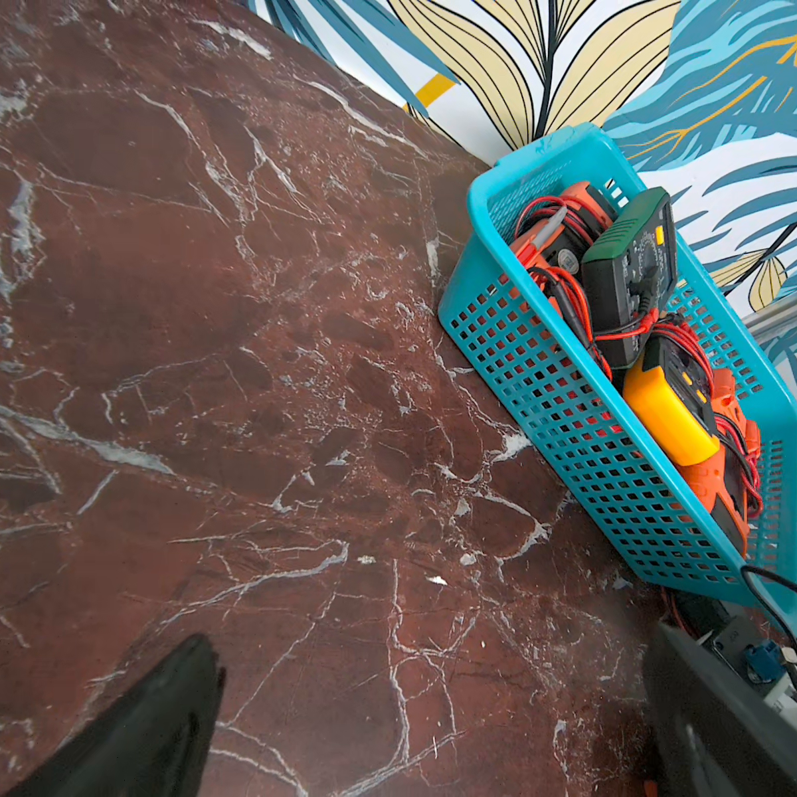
<question>State the lateral offset of the teal basket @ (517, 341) with respect to the gripper tips. Round it.</question>
<answer>Right by 0.06 m</answer>
<question>Along the gripper's forward direction, how far do the fingertips have left to the teal basket? Round it.</question>
<answer>0.23 m</answer>
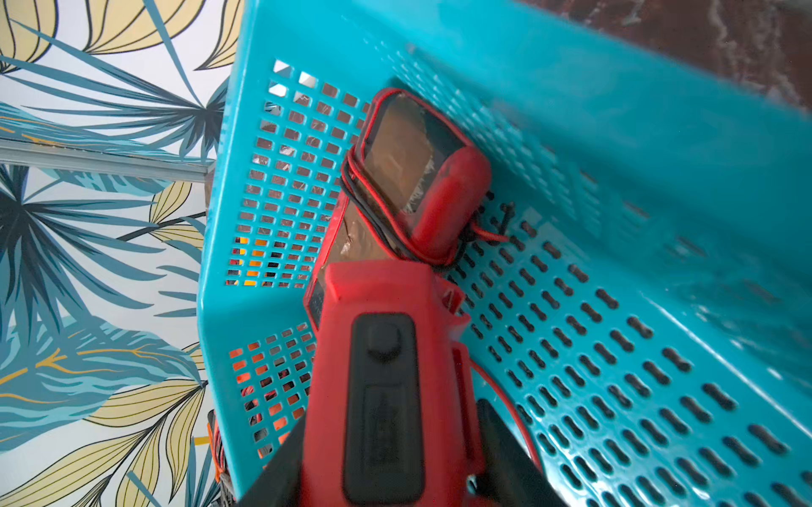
<question>State the lateral offset of the basket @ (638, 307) with respect to the gripper tips. Round it.</question>
<answer>Right by 0.10 m</answer>
<question>Along the gripper's forward direction, how far do the fingertips have left to the basket? Round it.</question>
<answer>0.04 m</answer>
